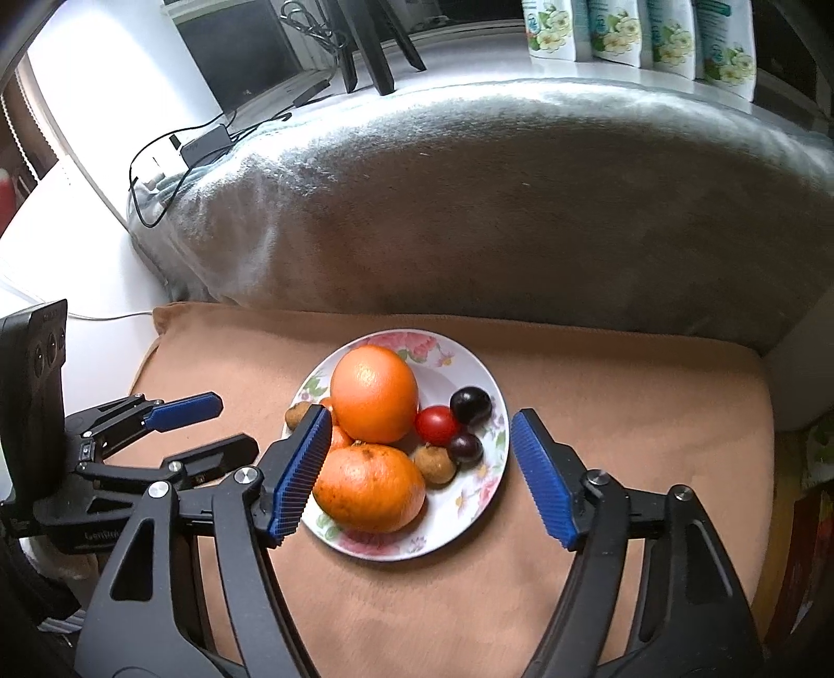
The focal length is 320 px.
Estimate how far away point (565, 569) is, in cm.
15.3
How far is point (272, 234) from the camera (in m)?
0.228
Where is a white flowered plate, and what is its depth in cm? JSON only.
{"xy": [396, 548], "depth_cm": 17.3}
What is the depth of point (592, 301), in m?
0.208
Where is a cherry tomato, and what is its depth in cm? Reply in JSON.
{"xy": [437, 425], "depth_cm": 21.1}
